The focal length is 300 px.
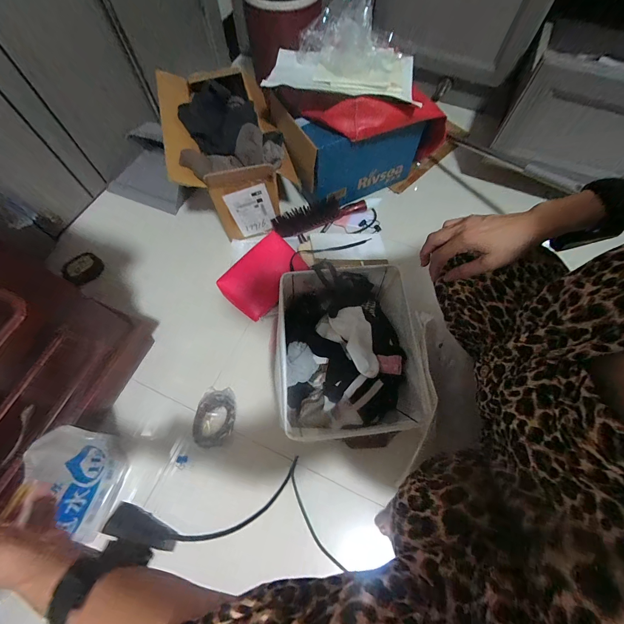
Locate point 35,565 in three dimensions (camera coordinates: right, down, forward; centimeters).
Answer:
(-25.2, 23.1, 27.1)

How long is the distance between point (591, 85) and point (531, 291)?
1.887 ft

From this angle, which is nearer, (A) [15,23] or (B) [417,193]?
(A) [15,23]

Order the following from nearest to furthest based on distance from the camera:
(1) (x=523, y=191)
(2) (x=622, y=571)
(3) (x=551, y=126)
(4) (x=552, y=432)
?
(2) (x=622, y=571) < (4) (x=552, y=432) < (3) (x=551, y=126) < (1) (x=523, y=191)

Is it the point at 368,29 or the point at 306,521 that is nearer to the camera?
the point at 306,521

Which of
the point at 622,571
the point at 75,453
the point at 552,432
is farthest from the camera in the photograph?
the point at 75,453

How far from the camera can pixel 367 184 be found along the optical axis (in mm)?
841

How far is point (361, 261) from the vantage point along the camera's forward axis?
76.6cm

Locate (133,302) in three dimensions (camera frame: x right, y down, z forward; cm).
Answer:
(-42.8, -2.3, 71.7)

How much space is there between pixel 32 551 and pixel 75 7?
37.26 inches

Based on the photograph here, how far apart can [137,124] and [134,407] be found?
77.3cm

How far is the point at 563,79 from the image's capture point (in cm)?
62.0

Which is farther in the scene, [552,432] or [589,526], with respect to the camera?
[552,432]

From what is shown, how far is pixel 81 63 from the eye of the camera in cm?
68.5

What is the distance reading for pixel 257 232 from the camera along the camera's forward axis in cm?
79.3

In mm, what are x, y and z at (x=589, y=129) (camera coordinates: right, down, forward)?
(616, -405, 662)

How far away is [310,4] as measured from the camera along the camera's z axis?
2.587 feet

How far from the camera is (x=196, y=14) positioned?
0.92 m

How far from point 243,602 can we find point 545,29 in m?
1.49

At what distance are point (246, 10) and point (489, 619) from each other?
118.4 centimetres

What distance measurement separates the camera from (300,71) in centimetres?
74.2

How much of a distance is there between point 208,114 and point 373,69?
1.305ft

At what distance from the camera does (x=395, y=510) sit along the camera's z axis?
0.29 metres
